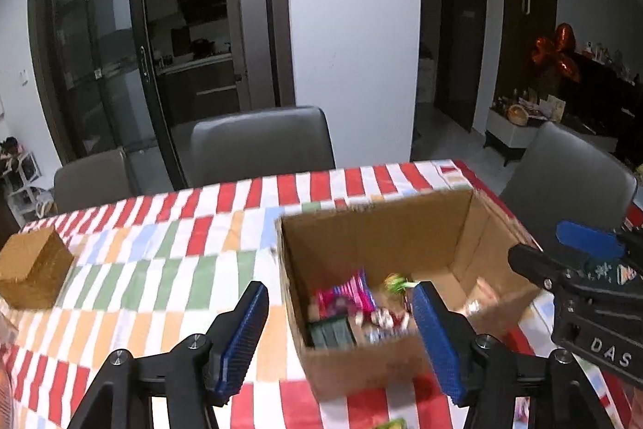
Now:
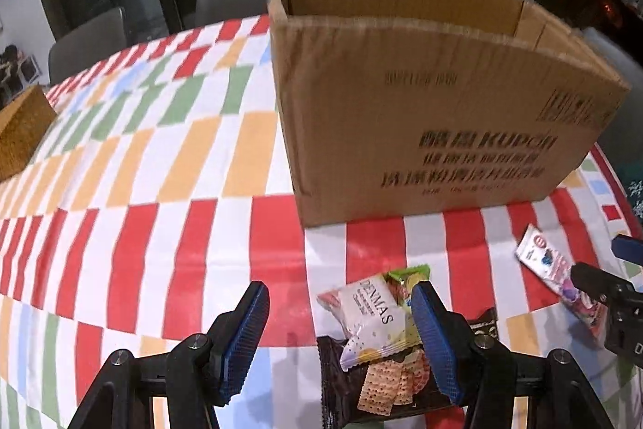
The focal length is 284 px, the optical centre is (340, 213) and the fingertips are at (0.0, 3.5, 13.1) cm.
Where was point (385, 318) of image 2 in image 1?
out of view
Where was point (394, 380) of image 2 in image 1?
out of view
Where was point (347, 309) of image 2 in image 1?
out of view
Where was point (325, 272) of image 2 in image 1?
[336, 428]
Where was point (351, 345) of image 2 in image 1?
out of view
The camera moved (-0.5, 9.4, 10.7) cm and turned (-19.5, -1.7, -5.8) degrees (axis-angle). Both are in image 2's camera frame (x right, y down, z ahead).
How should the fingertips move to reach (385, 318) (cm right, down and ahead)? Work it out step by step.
Same point in image 1: out of view, so can't triangulate
Depth by eye ≈ 13.8 cm
Right of the camera ≈ 2.4 cm
Down from the camera ≈ 5.4 cm
Offset = (right, down, depth) − fingertips = (2.4, 5.4, 13.8) − (0.0, 3.5, 13.1) = (2.4, 1.9, 0.7) cm
Is that point where the fingertips would close? no
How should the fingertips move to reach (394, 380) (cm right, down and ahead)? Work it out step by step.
Same point in image 1: out of view, so can't triangulate
Depth by eye ≈ 14.2 cm
Right of the camera ≈ 3.2 cm
Down from the camera ≈ 9.6 cm
Offset = (right, down, depth) − fingertips = (3.2, 9.6, 14.2) − (0.0, 3.5, 13.1) = (3.2, 6.1, 1.1) cm
Is that point where the fingertips would close? no
